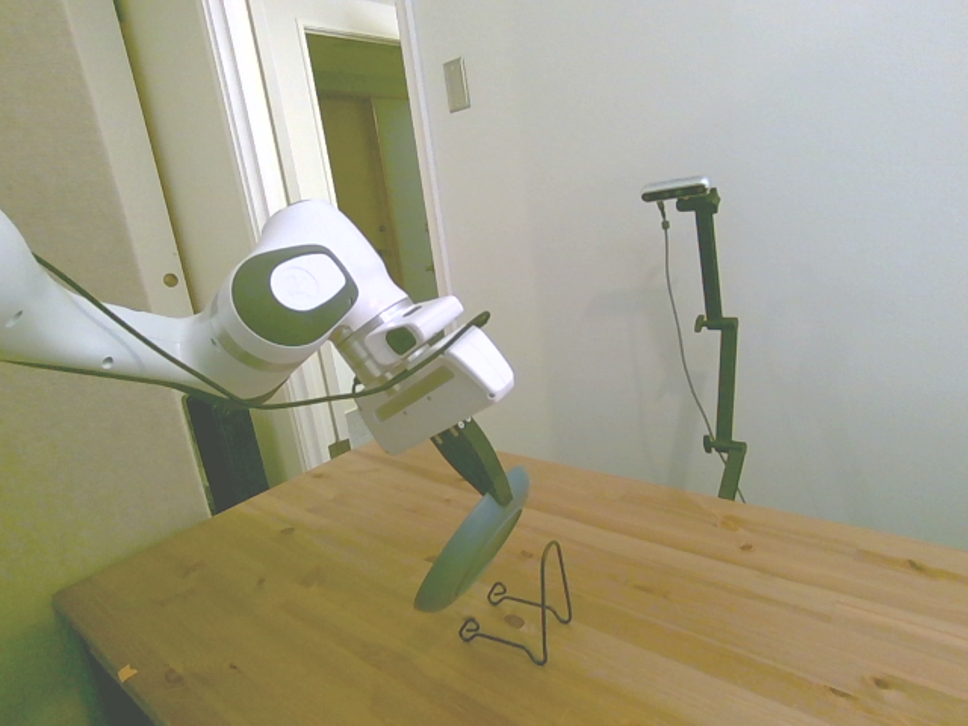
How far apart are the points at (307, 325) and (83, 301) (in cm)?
18.4
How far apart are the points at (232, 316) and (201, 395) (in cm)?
11.9
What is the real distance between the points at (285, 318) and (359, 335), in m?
0.089
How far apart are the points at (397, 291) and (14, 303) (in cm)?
28.9
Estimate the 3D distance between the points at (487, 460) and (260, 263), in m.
0.278
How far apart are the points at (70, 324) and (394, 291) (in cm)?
26.0
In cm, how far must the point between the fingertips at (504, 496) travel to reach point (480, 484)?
2.9
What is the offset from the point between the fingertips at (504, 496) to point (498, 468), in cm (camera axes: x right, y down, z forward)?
-0.6, -3.1, -0.9
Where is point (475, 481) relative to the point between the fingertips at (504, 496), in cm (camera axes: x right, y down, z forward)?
-2.9, -1.6, -0.4
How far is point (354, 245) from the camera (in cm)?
55.1
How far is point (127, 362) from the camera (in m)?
0.491
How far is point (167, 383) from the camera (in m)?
0.528
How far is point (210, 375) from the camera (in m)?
0.523
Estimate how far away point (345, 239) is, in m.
0.547
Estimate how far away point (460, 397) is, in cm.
53.9
